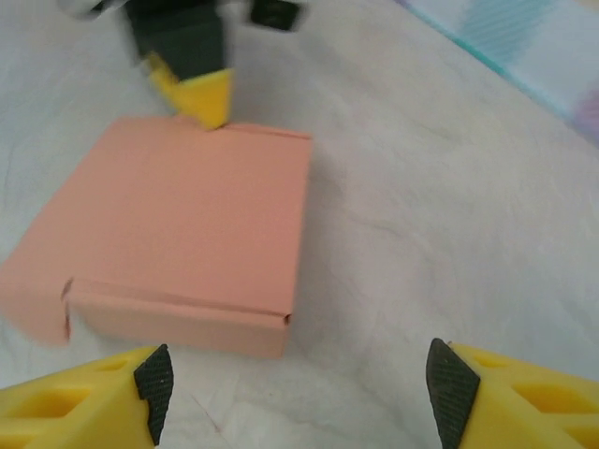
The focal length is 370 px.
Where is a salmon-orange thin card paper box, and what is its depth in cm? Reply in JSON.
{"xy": [167, 240], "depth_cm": 19.2}
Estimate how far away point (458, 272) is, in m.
0.259
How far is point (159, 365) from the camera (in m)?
0.086
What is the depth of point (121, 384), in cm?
7.0
